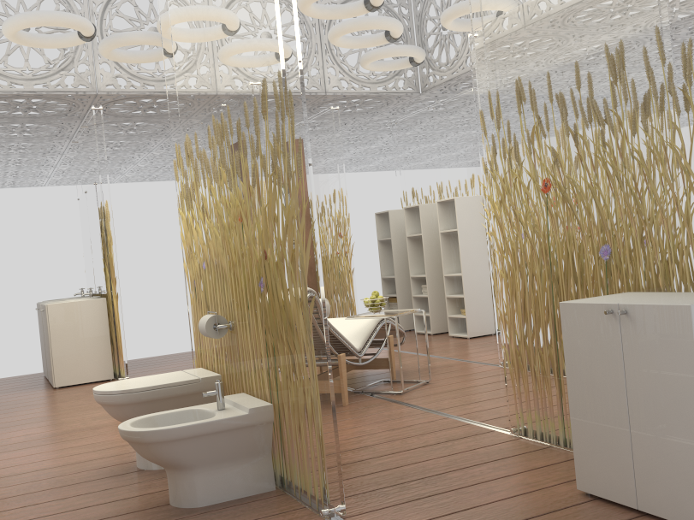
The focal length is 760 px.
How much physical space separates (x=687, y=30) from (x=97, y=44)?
6.12 meters

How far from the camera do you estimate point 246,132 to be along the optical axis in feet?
10.6

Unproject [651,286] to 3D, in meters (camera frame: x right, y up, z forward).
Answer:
(1.17, -0.10, 2.94)

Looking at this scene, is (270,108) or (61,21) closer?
(270,108)

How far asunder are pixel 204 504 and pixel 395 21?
5.06m

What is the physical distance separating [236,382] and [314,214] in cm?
121

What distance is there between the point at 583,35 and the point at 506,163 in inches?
28.6

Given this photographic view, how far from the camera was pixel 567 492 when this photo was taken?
2907mm

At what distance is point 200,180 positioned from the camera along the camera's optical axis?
3933mm

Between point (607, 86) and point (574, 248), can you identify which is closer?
point (607, 86)

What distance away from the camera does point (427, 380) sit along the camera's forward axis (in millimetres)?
5657

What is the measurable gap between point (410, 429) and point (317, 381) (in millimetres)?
1388

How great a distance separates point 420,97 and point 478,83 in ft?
18.0

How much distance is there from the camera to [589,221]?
3202mm

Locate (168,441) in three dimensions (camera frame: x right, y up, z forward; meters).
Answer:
(-0.72, -0.73, 3.04)

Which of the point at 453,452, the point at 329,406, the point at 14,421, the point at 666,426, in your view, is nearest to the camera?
the point at 666,426

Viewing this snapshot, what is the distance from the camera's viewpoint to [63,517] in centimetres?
317

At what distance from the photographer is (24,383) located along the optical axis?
767 cm

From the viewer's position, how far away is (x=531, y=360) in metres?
3.62

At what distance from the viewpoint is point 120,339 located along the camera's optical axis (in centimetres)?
715

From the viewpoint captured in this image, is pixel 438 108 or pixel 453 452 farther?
pixel 438 108

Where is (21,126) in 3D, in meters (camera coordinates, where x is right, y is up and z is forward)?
(-3.67, 1.51, 8.52)

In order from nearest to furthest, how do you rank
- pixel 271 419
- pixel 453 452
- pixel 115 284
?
1. pixel 271 419
2. pixel 453 452
3. pixel 115 284
